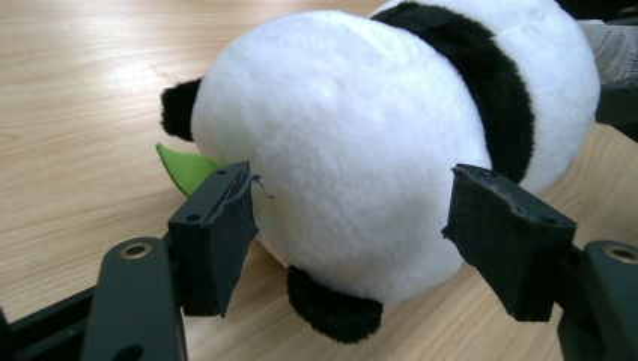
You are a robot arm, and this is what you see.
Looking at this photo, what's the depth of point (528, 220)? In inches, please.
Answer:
2.7 inches
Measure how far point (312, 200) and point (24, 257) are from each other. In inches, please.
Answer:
5.3 inches
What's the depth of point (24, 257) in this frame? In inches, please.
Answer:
5.7 inches
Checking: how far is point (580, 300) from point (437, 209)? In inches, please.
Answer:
2.8 inches
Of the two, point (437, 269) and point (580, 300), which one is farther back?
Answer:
point (437, 269)
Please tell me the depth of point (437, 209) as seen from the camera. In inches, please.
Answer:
5.2 inches
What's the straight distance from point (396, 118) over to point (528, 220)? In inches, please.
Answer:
2.6 inches
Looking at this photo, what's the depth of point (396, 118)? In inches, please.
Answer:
4.9 inches
